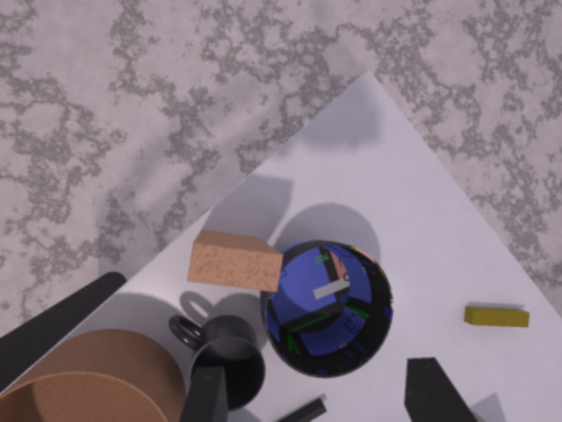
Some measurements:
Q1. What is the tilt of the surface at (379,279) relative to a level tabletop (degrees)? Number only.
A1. 89

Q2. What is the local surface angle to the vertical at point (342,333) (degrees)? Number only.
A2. 9

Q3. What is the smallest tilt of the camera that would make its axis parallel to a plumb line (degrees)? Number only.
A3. 11

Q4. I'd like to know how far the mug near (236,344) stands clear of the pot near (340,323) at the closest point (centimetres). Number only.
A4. 1.4

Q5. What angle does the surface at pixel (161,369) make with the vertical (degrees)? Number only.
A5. 1

